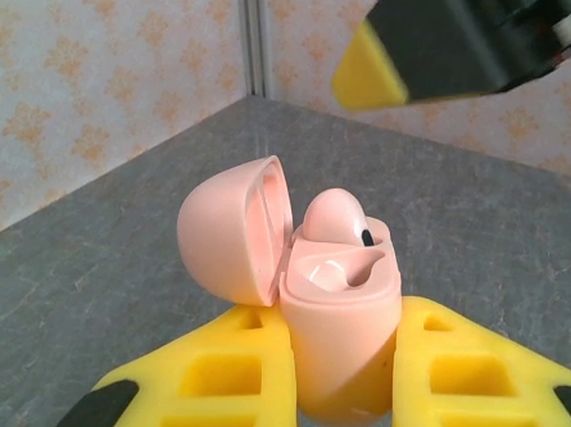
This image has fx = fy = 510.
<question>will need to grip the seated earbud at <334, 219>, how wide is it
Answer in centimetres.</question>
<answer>1.2 centimetres</answer>
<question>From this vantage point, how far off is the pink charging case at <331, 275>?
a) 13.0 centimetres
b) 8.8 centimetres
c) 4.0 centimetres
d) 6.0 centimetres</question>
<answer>b)</answer>
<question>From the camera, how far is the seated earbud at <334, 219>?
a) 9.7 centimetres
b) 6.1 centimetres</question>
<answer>a)</answer>
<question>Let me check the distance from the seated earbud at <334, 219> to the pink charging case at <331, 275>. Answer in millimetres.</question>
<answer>12 millimetres</answer>
